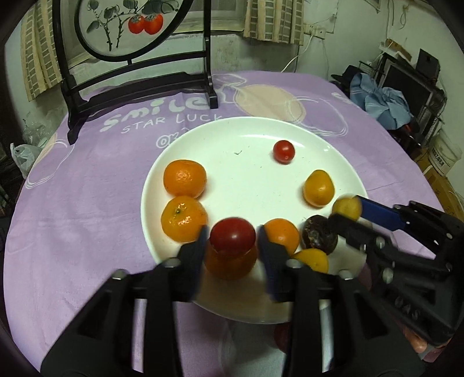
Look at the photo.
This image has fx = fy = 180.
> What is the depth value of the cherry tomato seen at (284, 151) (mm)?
Approx. 220 mm
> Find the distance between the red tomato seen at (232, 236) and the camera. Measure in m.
Approx. 0.103 m
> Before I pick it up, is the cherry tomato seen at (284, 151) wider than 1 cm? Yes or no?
Yes
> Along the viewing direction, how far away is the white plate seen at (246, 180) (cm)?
Approx. 21.8 cm
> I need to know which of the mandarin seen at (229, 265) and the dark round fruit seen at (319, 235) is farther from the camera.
The dark round fruit
